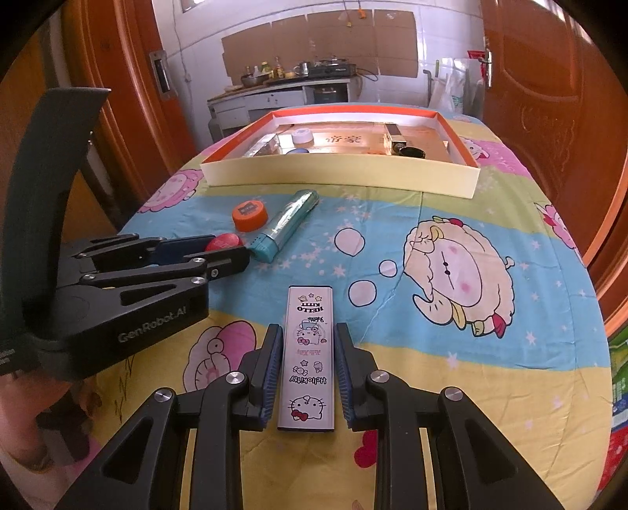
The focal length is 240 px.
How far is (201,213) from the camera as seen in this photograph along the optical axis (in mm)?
227

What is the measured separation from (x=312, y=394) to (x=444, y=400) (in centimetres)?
5.7

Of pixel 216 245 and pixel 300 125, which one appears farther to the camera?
pixel 300 125

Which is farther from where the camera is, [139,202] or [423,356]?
[139,202]

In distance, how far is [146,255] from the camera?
0.138 meters

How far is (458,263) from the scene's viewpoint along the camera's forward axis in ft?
0.475

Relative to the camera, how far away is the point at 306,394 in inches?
3.79

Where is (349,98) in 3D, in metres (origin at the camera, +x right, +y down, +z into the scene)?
(0.281, -1.196, 1.378)

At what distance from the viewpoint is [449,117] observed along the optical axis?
0.398 meters

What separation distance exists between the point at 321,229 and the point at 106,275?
147 millimetres

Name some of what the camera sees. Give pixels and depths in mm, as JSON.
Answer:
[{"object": "white Hello Kitty box", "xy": [308, 358], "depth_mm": 107}]

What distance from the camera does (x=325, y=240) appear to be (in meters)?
0.173

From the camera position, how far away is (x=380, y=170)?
0.201m

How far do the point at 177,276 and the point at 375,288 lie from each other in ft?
0.361

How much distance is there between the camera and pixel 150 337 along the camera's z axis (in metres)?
0.075

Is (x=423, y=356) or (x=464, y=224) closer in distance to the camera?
(x=423, y=356)

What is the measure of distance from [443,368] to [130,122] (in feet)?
1.456

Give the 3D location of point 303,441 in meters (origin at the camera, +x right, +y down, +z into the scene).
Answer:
(-0.003, 0.080, 0.092)
